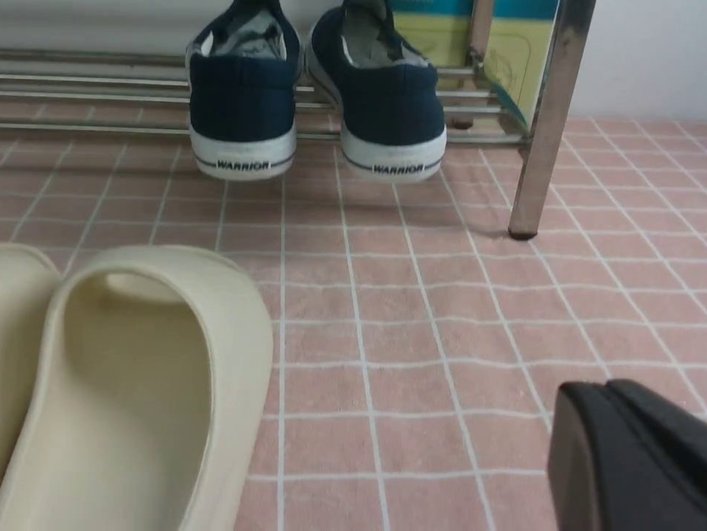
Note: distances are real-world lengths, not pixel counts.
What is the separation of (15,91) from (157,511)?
0.51 m

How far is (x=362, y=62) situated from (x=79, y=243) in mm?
245

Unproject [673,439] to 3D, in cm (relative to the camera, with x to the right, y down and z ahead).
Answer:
(4.5, 2.5, 9.8)

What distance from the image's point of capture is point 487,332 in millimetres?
432

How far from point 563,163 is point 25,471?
1.758ft

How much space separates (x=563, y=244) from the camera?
1.728 ft

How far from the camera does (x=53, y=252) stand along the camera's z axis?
476 millimetres

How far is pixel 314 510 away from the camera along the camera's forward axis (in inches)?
12.39

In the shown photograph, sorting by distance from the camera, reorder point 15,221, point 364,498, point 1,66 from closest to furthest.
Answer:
point 364,498 → point 15,221 → point 1,66

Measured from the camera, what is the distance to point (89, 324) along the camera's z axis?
34.8 centimetres

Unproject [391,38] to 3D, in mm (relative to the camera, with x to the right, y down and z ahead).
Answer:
(26, -159, 473)

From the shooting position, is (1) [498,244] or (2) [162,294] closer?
(2) [162,294]

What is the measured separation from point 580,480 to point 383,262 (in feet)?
1.28

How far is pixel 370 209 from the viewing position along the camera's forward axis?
554mm

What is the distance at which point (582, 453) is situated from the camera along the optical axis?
0.10m

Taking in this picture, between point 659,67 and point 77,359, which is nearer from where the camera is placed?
point 77,359

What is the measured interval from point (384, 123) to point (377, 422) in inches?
7.47

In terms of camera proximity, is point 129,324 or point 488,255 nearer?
point 129,324

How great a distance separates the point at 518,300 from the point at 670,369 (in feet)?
0.33

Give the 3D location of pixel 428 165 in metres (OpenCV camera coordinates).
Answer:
(0.049, -0.066, 0.442)

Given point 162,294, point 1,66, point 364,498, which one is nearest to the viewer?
point 364,498

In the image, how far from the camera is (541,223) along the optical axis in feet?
1.81

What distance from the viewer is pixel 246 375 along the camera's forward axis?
33.0 cm
